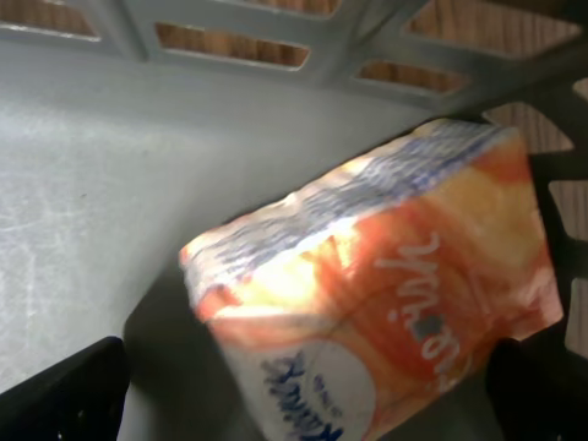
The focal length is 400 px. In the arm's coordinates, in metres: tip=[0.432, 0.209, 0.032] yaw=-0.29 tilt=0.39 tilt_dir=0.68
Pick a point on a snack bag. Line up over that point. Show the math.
Snack bag: at (364, 286)
Spot straight below the gripper: (301, 361)
Gap right in the image ≈ 0.009 m
Gap up in the image ≈ 0.023 m
Image right, in the arm's axes = (cos(yaw), sin(yaw)) = (cos(-0.29), sin(-0.29)) = (0.958, -0.286)
Image up, in the arm's axes = (-sin(yaw), cos(yaw)) = (0.286, 0.958)
Move = gap right × image right + gap up × image up = 0.009 × (0.958, -0.286) + 0.023 × (0.286, 0.958) = (0.015, 0.019) m
New position = tip + move = (0.432, 0.209) + (0.015, 0.019) = (0.447, 0.228) m
Length of the move = √(0.015² + 0.019²) = 0.024 m
Lined up before the move (within 0.02 m)? 0.024 ≥ 0.02, so no
